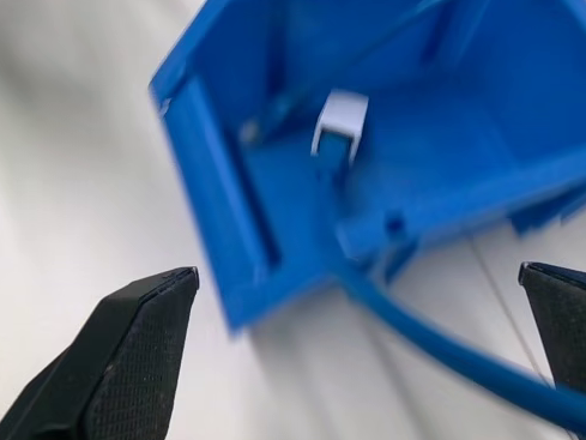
### Find the depth of the white coupler at <342, 124>. Tell me briefly.
It's about 8.7 inches away.

### Am I right that pixel <240, 234> is closer to the camera than pixel <0, 72>, or not? Answer yes or no.
Yes.

### In terms of depth, which comes first from the camera: pixel <355, 365> or pixel <31, 66>? Tell me briefly.
Looks like pixel <355, 365>.

### How far is pixel <42, 439> to the white coupler at <342, 124>? Tell me briefly.
Close to 7.4 inches.

### Guess how far pixel <42, 439> is from the lens. Tell me briefly.
2.2 inches, roughly.

